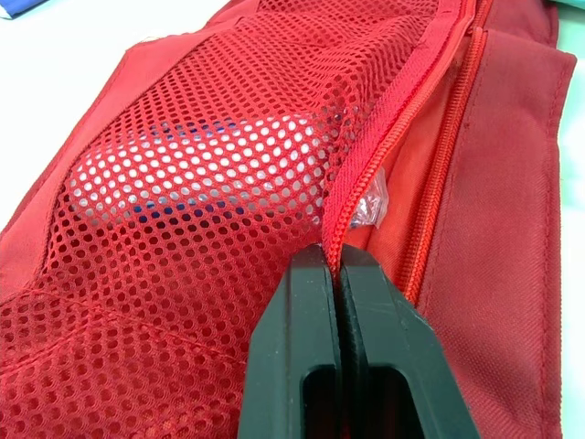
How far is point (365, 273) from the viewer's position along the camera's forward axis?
0.239 feet

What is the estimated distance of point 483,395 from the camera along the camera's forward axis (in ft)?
0.280

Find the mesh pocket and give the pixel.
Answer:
(183, 183)

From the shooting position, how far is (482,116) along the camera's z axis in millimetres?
130

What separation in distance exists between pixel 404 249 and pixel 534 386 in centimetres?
4.4

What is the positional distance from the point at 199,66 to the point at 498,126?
0.395 ft

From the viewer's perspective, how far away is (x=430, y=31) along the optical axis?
14.4cm

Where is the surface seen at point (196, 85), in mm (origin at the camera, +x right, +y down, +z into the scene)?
(-40, -55, 144)

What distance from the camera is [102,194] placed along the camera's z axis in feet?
0.394

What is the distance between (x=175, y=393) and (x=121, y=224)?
5.7 centimetres

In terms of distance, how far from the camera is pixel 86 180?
12.4cm

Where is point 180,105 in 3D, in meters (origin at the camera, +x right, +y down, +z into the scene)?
(-0.043, -0.044, 0.137)

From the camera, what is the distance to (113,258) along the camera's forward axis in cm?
11.2

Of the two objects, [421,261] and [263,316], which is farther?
[421,261]

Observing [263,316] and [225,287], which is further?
[225,287]

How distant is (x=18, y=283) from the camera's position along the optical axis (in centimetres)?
11.4

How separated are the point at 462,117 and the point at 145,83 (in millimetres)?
131
